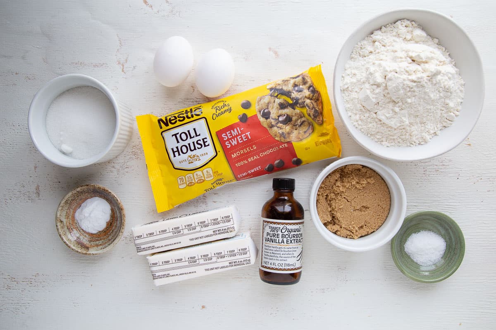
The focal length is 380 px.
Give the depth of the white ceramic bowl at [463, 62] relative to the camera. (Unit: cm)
39.4 centimeters

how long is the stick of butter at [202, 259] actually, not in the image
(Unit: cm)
11.9 centimeters

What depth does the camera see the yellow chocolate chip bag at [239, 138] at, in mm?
432 millimeters

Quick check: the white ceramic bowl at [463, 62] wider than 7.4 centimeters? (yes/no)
yes

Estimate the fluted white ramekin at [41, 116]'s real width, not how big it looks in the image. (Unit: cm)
10.2 centimeters

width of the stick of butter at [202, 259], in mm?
34 millimeters

